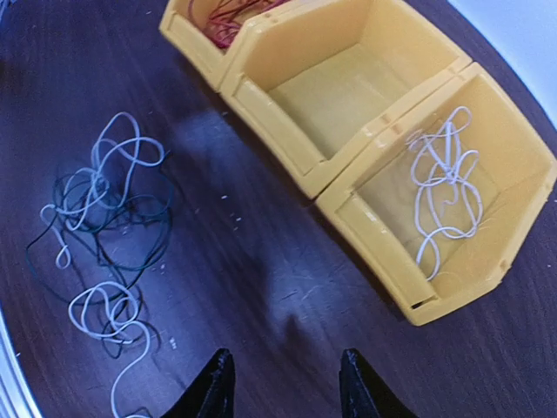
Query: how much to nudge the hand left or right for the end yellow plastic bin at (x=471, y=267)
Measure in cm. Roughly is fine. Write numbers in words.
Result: right: thirteen centimetres
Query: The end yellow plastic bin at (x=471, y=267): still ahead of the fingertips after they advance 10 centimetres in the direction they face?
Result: no
